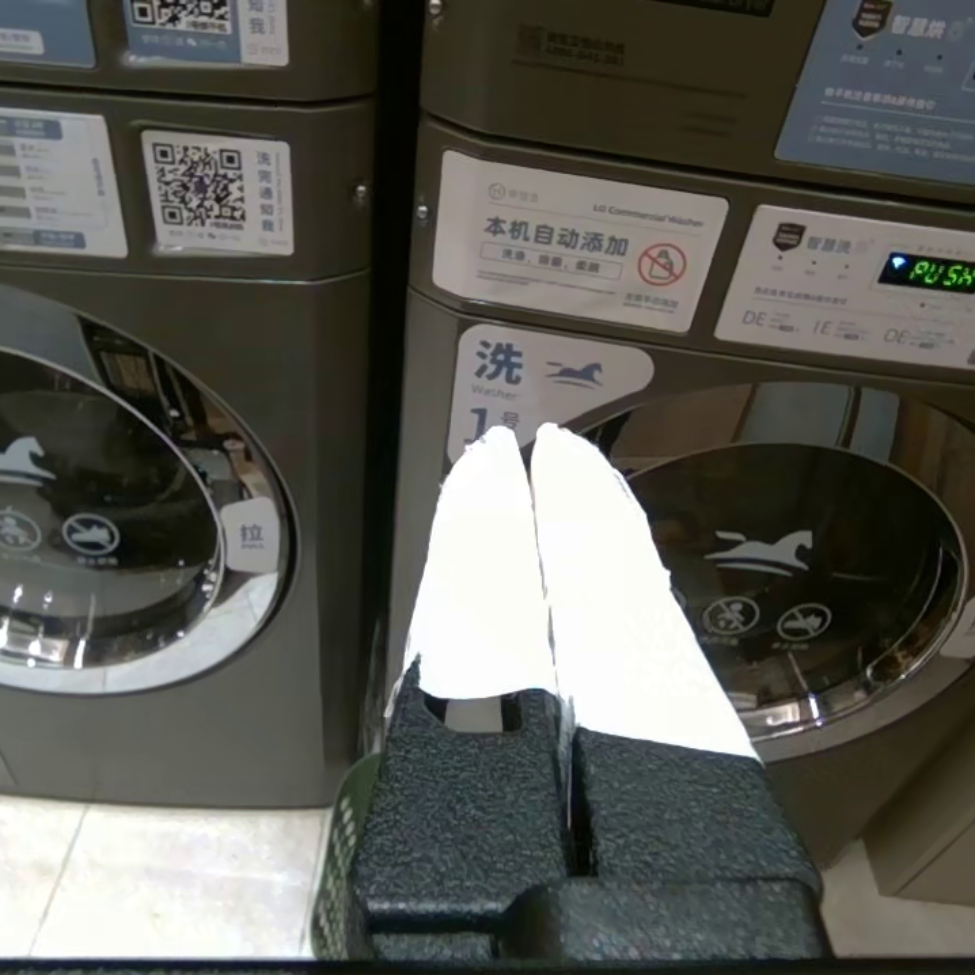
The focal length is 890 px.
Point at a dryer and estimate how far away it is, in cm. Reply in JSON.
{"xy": [900, 351], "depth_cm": 65.4}
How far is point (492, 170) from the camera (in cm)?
59.6
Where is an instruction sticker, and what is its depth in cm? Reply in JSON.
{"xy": [556, 242], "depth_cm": 62.4}
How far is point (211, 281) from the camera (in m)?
0.68
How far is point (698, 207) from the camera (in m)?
0.59
